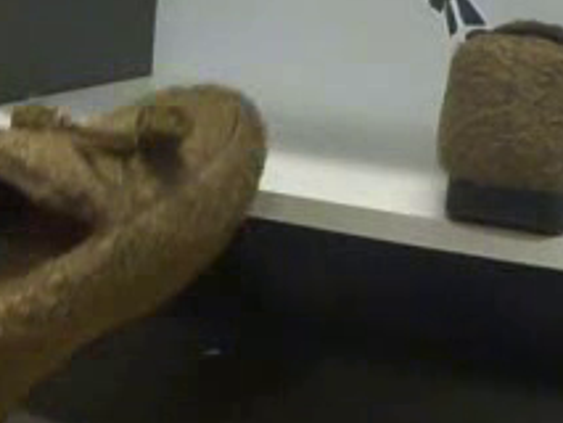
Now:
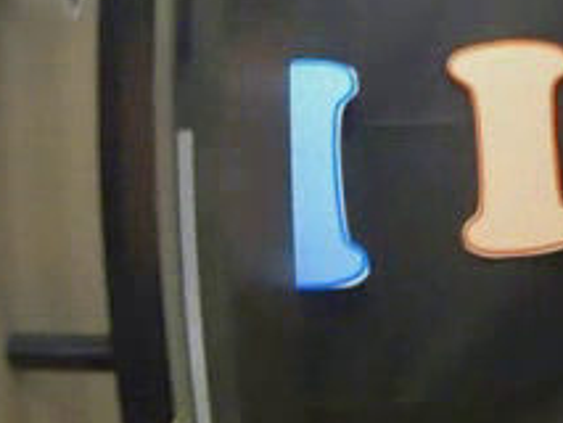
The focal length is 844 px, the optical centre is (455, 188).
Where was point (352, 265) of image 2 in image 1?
out of view
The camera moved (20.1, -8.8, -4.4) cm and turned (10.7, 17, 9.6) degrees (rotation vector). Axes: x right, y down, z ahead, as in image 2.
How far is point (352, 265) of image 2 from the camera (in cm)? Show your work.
Match in image 1: out of view, so can't triangulate
Estimated depth ≈ 94.8 cm
